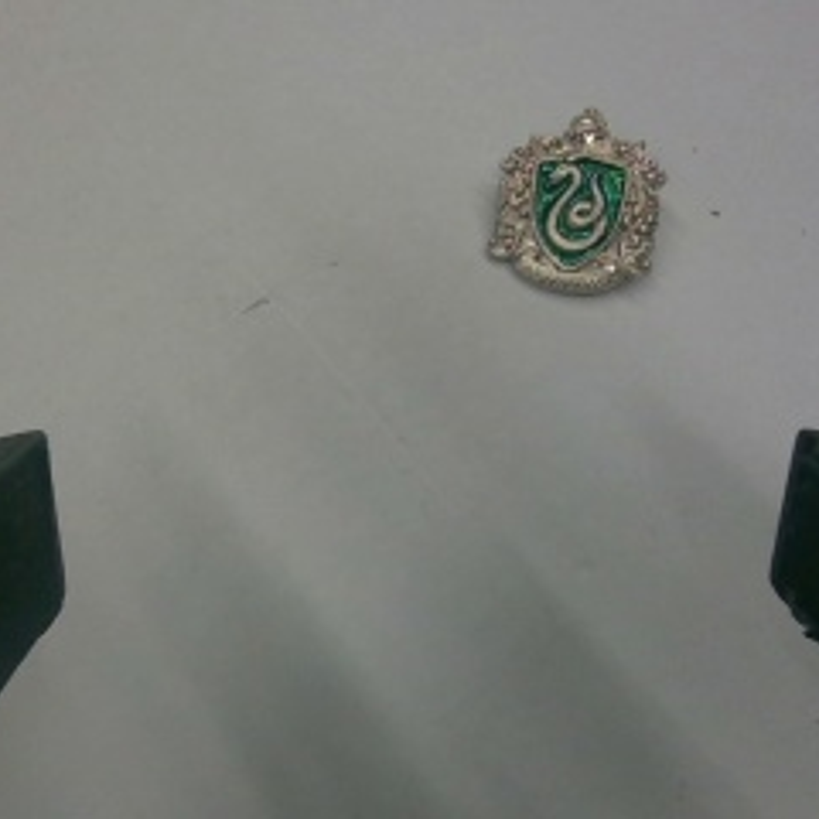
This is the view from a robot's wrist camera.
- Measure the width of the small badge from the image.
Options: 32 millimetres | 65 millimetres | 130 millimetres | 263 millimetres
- 32 millimetres
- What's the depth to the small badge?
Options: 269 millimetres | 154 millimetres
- 154 millimetres
